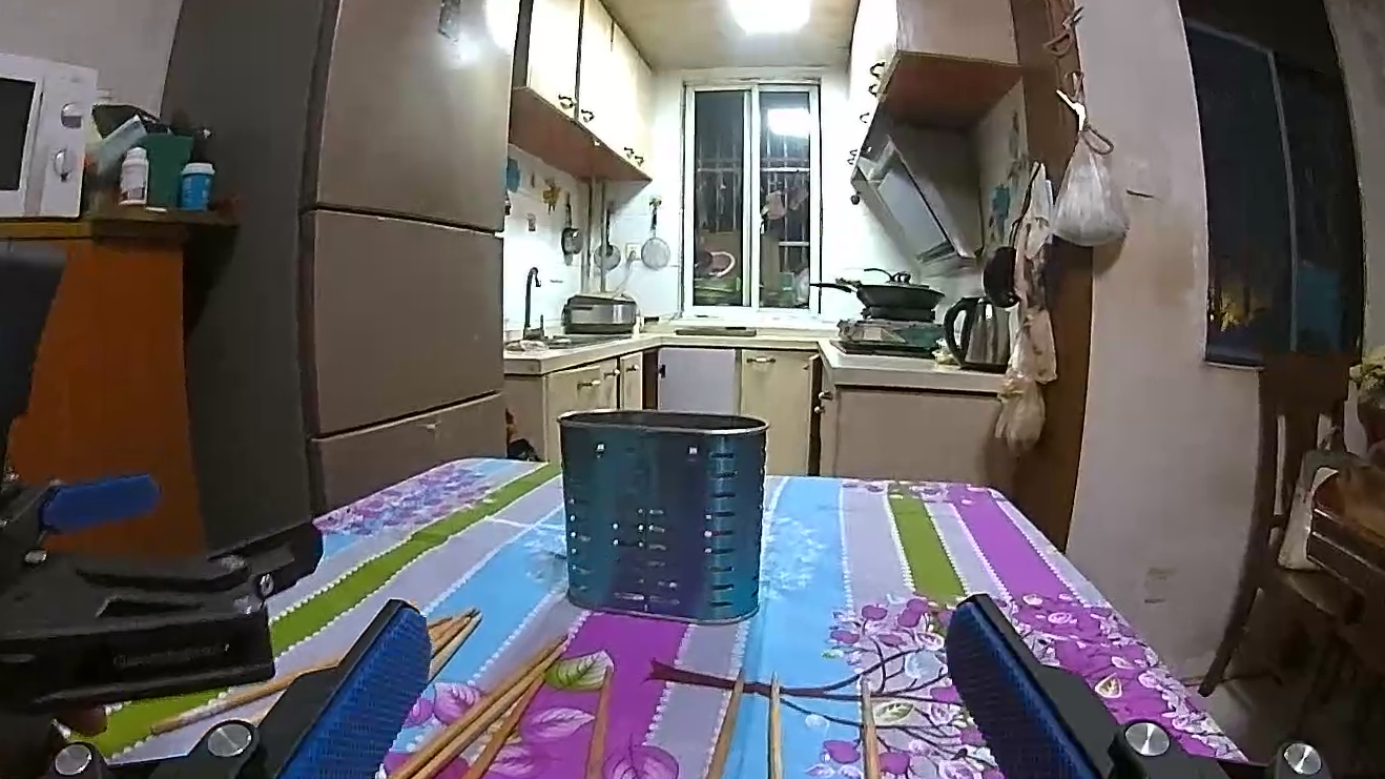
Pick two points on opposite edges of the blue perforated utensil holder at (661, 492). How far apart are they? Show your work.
Real size ≈ 14.1 cm
Opposite edges: (566, 512), (762, 520)
Apparent size = √((762 − 566)² + (520 − 512)²) = 196 px
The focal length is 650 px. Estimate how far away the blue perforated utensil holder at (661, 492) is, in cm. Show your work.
Distance from the camera = focal length × real size ÷ apparent size = 650 × 14.1 ÷ 196 = 46.8 cm
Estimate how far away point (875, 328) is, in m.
2.14
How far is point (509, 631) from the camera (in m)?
0.42
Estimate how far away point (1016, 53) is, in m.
1.41
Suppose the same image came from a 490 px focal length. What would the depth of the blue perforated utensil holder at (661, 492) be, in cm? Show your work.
Distance from the camera = focal length × real size ÷ apparent size = 490 × 14.1 ÷ 196 = 35.2 cm
